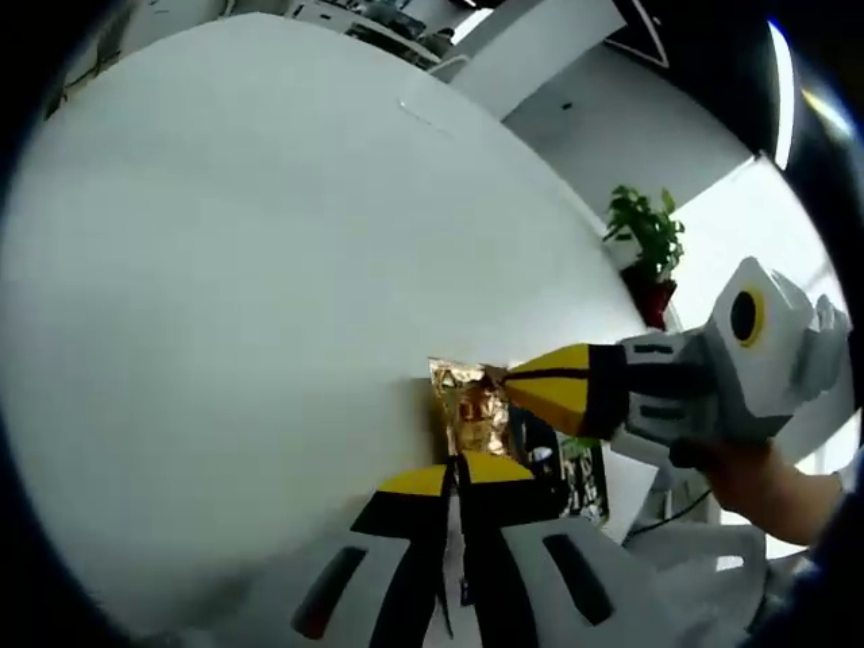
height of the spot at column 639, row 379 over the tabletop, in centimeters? ~8.0 cm
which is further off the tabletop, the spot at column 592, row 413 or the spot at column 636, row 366 The spot at column 636, row 366
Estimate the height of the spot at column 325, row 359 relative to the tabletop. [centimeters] ~0.0 cm
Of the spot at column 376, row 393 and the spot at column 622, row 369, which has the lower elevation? The spot at column 376, row 393
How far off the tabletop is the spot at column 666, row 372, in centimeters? ~9.6 cm
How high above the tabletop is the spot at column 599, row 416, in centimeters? ~6.1 cm
